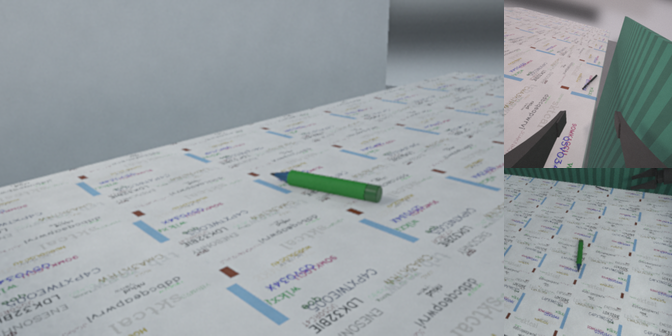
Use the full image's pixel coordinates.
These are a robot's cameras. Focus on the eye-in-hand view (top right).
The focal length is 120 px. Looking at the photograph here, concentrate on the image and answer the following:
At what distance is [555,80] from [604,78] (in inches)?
69.61

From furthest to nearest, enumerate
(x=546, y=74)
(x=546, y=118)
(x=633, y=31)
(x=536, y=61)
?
(x=633, y=31)
(x=536, y=61)
(x=546, y=74)
(x=546, y=118)

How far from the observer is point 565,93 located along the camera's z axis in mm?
234

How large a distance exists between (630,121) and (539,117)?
6.75 inches

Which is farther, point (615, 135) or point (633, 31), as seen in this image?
point (633, 31)

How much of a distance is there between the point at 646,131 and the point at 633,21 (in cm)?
48.0

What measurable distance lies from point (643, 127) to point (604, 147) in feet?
1.005

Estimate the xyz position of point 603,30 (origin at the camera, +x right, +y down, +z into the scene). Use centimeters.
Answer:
(11.7, -39.4, 89.9)

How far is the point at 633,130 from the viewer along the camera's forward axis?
0.218 metres

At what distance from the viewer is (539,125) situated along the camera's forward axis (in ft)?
0.553

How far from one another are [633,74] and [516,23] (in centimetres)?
56.2

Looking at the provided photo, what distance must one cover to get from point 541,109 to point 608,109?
0.421m

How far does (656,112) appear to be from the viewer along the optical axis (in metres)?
0.159

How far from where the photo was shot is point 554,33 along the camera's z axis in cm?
56.6

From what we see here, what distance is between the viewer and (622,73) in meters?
0.455

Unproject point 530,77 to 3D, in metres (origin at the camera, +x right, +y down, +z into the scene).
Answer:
(-0.115, -0.013, 0.255)

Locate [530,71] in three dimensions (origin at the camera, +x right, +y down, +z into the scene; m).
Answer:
(-0.124, -0.028, 0.275)

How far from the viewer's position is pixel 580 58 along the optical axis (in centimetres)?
38.5

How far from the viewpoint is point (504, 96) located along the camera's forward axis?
0.663 ft

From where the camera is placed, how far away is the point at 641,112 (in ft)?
0.676

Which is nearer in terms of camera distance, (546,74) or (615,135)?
(546,74)

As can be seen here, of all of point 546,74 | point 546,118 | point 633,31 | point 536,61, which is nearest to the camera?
point 546,118
